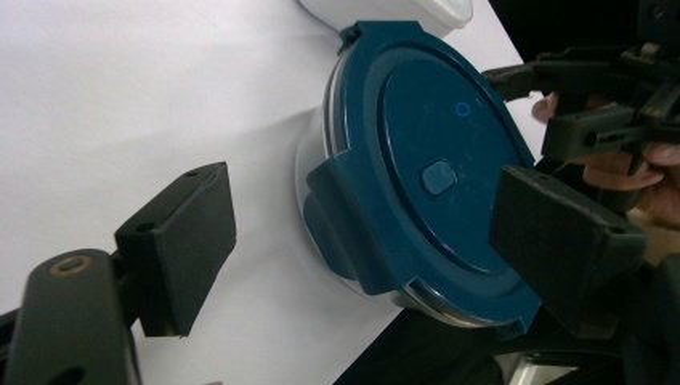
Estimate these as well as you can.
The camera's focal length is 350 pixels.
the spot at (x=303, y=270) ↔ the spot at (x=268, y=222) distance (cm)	3.0
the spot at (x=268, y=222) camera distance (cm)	17.0
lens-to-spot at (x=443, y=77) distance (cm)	17.7
